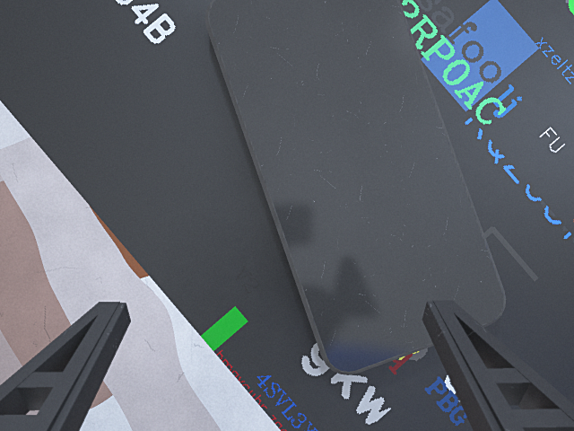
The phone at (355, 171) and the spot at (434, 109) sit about 3.9 centimeters from each other.
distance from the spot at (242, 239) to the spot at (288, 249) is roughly 2.0 centimeters
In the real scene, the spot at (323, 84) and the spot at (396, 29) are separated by 3.6 centimeters, point to point.
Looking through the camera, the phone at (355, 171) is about 14.2 centimeters away.
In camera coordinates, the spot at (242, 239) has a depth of 14.9 centimeters.
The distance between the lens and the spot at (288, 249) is 14.1 centimeters.
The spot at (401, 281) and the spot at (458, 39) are 10.2 centimeters apart.
